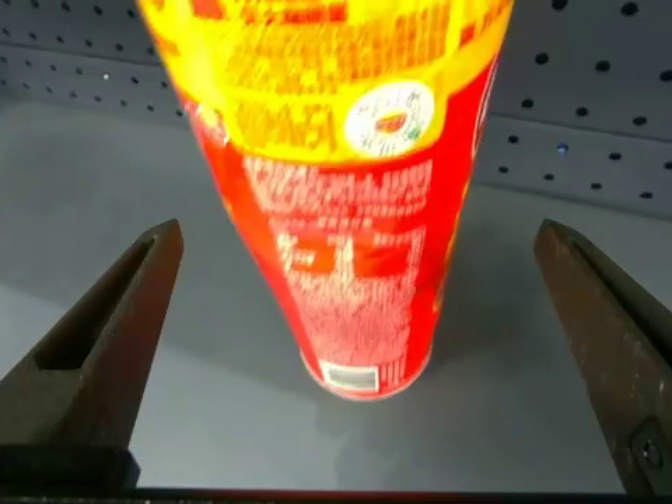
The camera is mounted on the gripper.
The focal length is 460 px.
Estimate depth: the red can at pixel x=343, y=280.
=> Approx. 4.6 inches.
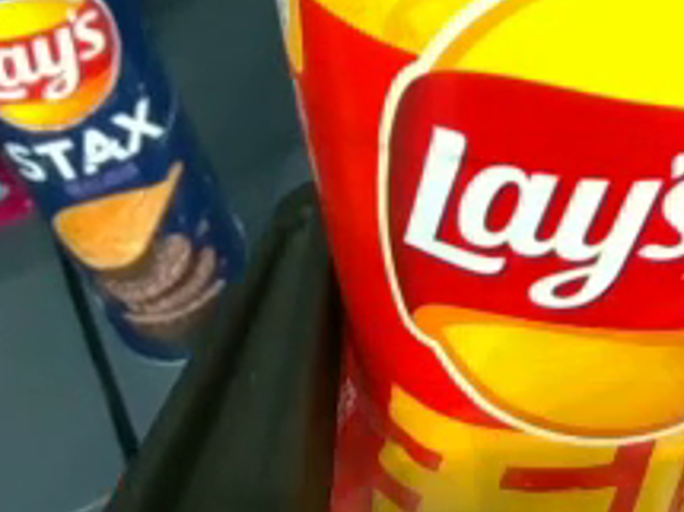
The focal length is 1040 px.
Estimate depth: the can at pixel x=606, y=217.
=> Approx. 2.8 inches.
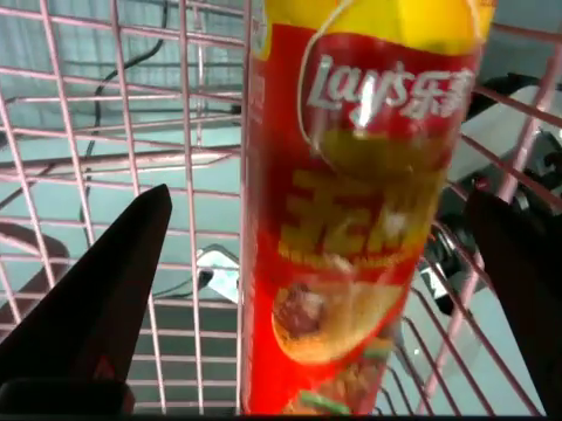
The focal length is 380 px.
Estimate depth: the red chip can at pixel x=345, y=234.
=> Approx. 4.4 inches.
